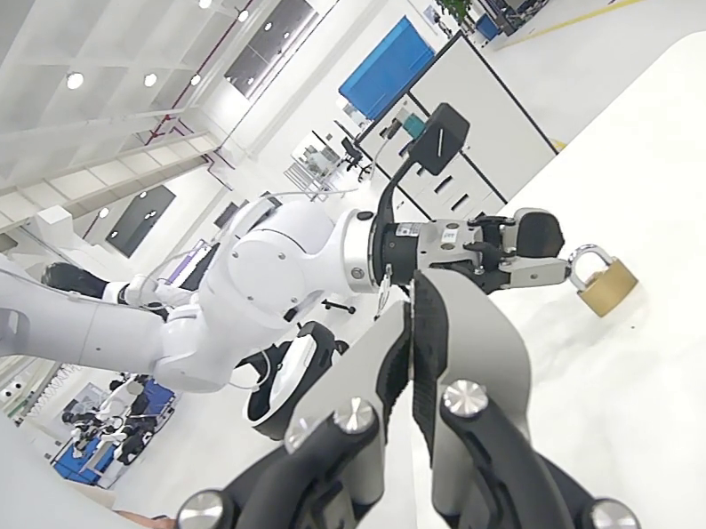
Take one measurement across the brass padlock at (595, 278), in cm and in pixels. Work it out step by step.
Actual size ≈ 4.2 cm
Edge pixels: (579, 295), (615, 258)
Apparent size = √((615 - 579)² + (295 - 258)²) = 52 px
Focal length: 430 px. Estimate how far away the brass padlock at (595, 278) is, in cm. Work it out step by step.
Distance from the camera = focal length · actual size / apparent size = 430 · 4.2 / 52 = 34.7 cm
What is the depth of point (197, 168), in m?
5.618
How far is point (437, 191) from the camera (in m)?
2.058
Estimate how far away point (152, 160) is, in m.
5.606
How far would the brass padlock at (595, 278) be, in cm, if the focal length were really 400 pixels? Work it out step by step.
Distance from the camera = focal length · actual size / apparent size = 400 · 4.2 / 52 = 32.3 cm
